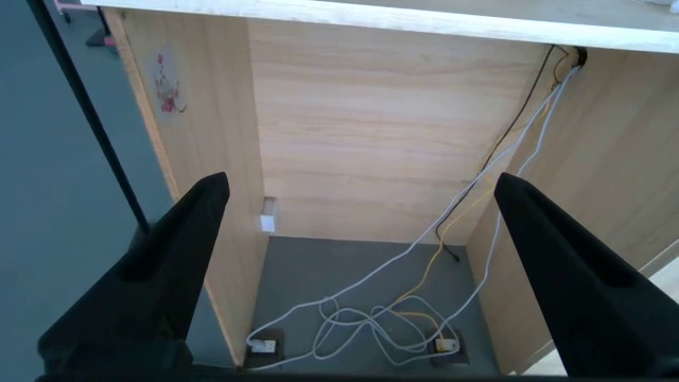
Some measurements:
<question>What's the distance to the point at column 270, row 329 from the camera position?</question>
<answer>approx. 1138 millimeters</answer>
<question>What's the distance to the point at column 648, row 228 from the camera position?</question>
<answer>approx. 667 millimeters</answer>
<question>What's the distance to the point at column 98, row 228 from the camera position?</question>
<answer>approx. 1352 millimeters</answer>
<question>What's the distance to the point at column 281, row 325 from the camera position?</question>
<answer>approx. 1149 millimeters</answer>
<question>What's the distance to the point at column 370, row 353 from the camera position?</question>
<answer>approx. 1117 millimeters</answer>
<question>What's the distance to the point at column 329, row 243 from the camera position?</question>
<answer>approx. 1357 millimeters</answer>
<question>How far is it from the point at column 270, row 329 over to the point at column 648, row 228?</question>
<answer>approx. 996 millimeters</answer>
<question>How far is the point at column 281, row 325 located from the point at column 28, row 68?</question>
<answer>approx. 1931 millimeters</answer>
